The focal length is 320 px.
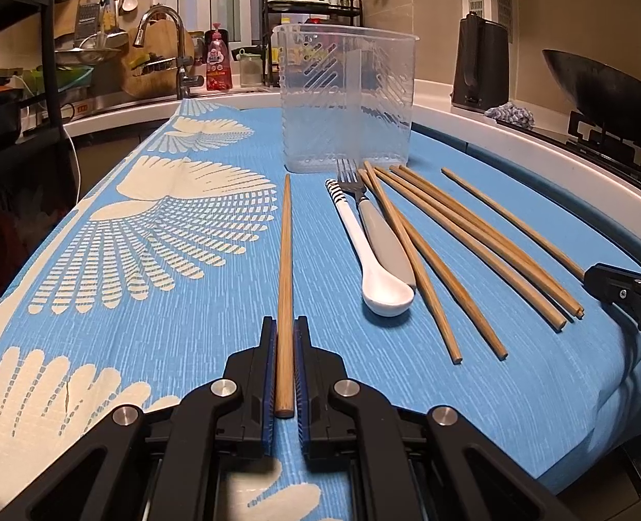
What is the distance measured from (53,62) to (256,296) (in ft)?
2.690

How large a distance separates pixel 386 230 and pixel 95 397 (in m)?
0.177

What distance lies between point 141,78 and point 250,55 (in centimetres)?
43.6

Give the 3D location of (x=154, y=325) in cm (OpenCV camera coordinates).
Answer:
(-7.3, 3.0, 12.6)

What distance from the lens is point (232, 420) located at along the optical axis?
69 millimetres

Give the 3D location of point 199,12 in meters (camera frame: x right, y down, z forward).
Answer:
(-0.491, -1.068, 0.980)

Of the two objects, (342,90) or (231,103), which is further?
(231,103)

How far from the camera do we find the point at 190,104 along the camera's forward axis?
1.994ft

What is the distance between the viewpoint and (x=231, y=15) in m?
1.039

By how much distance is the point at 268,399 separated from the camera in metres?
0.079

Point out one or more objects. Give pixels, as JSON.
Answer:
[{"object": "clear holder", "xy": [347, 97]}]

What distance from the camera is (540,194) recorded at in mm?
319

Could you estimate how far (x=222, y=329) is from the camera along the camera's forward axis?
0.130m

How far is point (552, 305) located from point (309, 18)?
1.307 m

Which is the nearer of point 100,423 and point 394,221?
point 100,423

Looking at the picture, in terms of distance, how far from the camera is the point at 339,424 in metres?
0.070

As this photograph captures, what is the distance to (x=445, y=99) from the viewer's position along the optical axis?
904 millimetres

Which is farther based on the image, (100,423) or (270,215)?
(270,215)
